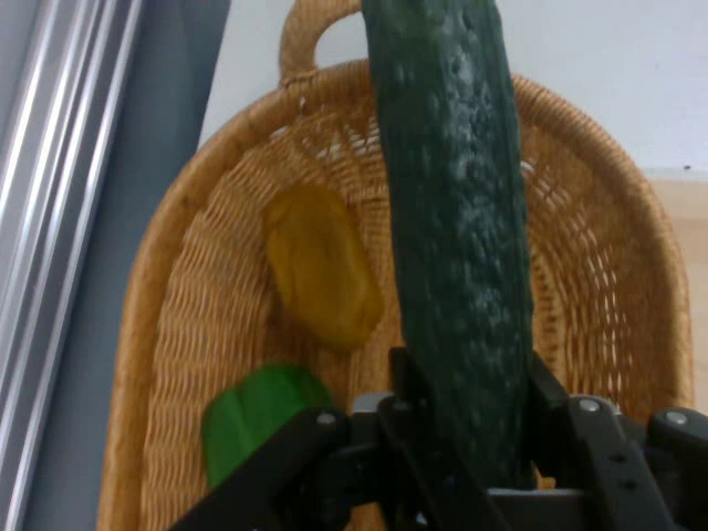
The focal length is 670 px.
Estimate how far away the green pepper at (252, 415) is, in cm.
32.7
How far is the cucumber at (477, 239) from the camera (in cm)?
14.2
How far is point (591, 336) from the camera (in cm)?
34.0
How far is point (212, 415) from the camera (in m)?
0.332
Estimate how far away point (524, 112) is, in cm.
33.1
